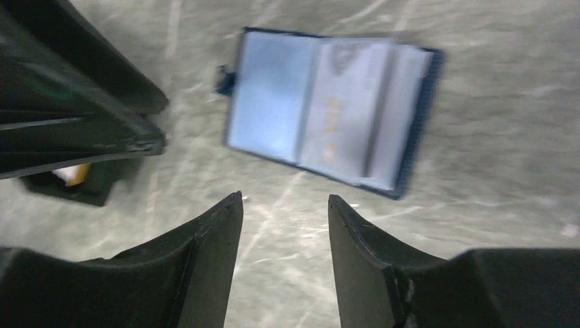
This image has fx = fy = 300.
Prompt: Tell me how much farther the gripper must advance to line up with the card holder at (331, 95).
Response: roughly 9 centimeters

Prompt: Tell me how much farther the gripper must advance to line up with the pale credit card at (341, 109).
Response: roughly 8 centimeters

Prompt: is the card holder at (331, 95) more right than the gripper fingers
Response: yes

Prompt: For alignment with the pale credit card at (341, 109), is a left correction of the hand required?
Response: no

